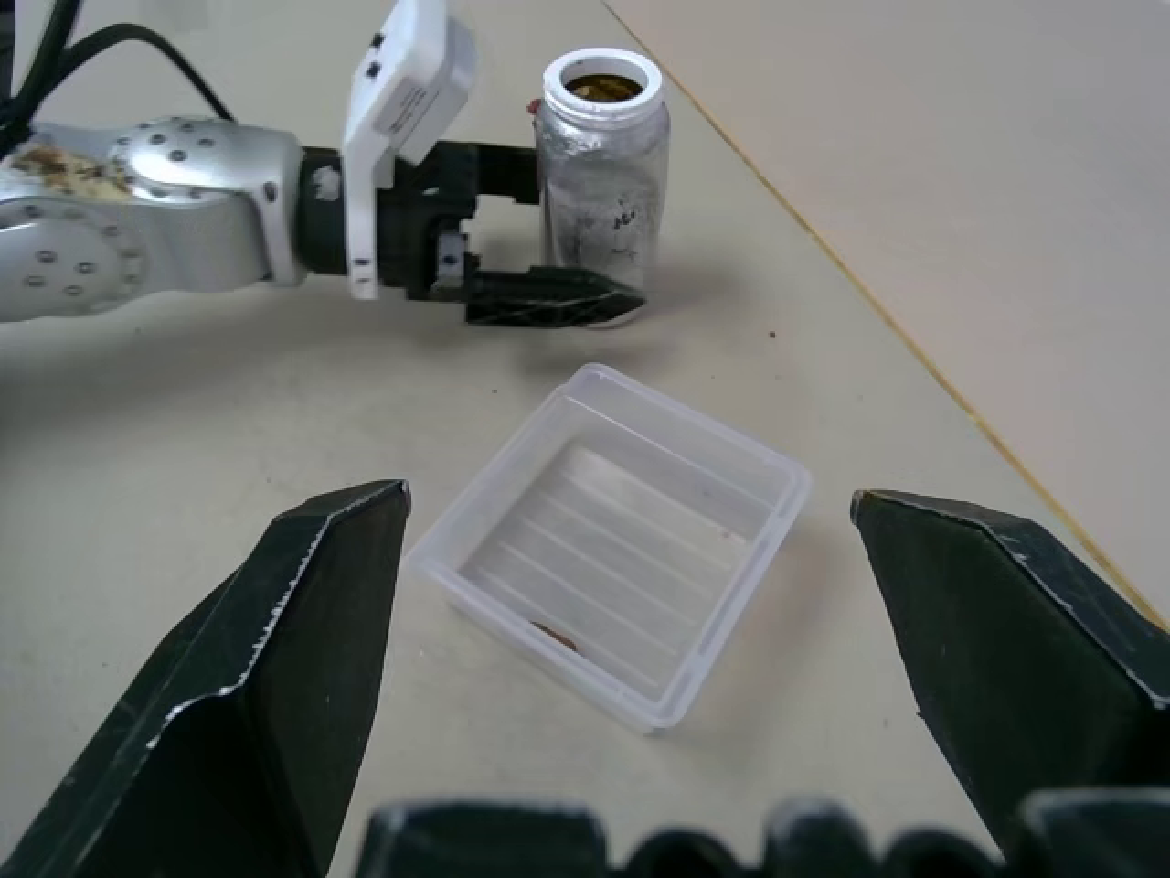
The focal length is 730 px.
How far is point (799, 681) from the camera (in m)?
0.250
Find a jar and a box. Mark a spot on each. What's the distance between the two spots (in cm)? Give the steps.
Jar: at (606, 156), depth ≈ 29.2 cm
Box: at (613, 535), depth ≈ 28.2 cm
Gap across the image ≈ 15.1 cm
Depth gap = 29.2 - 28.2 = 1.0 cm
Total distance = √(gap across the image² + depth gap²) = √(15.1² + 1.0²) = 15.1 cm
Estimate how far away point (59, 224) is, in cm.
25.5
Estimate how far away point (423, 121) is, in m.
0.256
